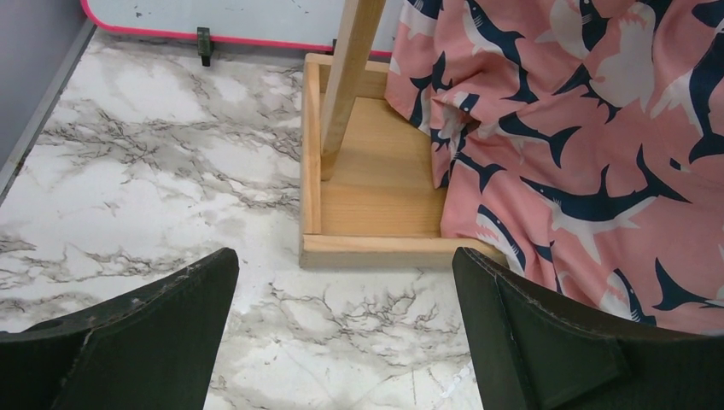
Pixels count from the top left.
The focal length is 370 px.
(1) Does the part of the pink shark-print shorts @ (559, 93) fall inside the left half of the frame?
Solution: no
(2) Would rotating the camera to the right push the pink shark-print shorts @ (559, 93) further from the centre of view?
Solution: no
